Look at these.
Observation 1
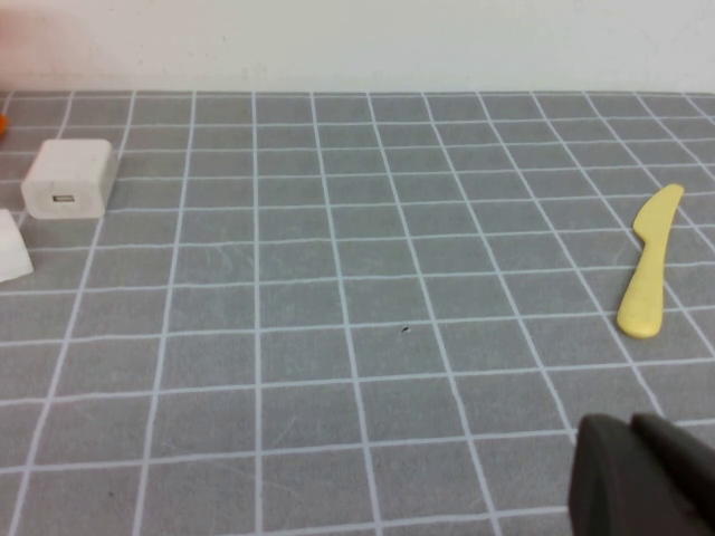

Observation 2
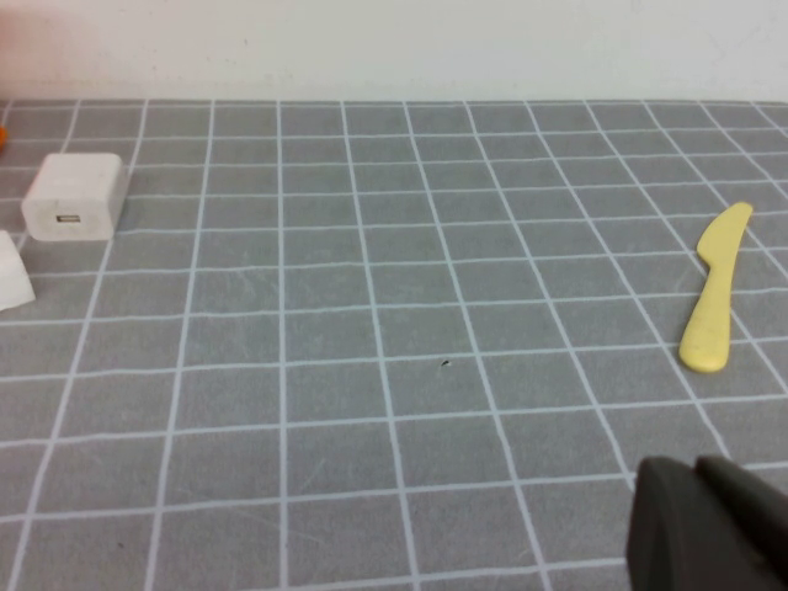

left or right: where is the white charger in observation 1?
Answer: left
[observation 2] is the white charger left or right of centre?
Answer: left
